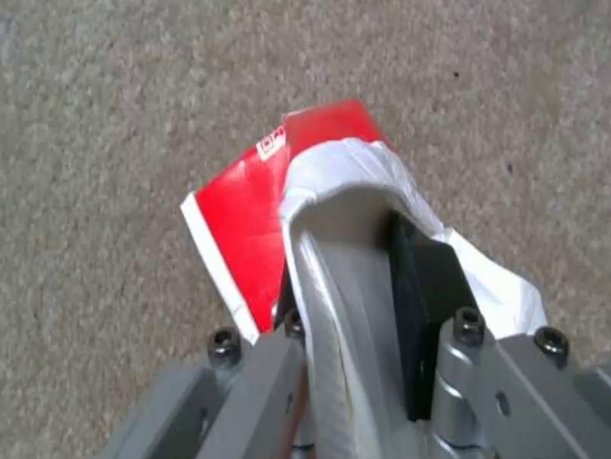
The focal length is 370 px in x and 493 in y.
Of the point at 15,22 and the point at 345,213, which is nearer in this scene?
the point at 345,213

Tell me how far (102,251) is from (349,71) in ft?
0.411

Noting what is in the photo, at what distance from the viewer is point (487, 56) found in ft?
0.529

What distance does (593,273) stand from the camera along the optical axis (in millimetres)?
144

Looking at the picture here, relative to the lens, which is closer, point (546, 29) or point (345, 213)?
point (345, 213)

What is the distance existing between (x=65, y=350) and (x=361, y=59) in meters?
0.161

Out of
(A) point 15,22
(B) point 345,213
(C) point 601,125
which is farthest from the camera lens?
(A) point 15,22

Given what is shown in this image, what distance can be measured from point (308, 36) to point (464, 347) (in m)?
0.129

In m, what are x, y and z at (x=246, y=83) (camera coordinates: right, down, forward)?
(-0.027, -0.050, 0.173)

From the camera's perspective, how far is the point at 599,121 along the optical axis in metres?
0.152

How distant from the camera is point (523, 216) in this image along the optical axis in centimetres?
15.0

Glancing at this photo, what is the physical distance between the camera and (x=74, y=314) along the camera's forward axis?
0.552 feet

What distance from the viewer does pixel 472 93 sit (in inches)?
6.29

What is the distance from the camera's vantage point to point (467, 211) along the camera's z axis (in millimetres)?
153

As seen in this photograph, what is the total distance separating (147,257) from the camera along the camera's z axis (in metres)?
0.168

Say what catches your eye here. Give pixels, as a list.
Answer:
- packet [268, 202]

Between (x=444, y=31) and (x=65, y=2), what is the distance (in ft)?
0.593

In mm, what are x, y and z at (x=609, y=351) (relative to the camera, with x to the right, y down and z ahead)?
(122, 37, 139)
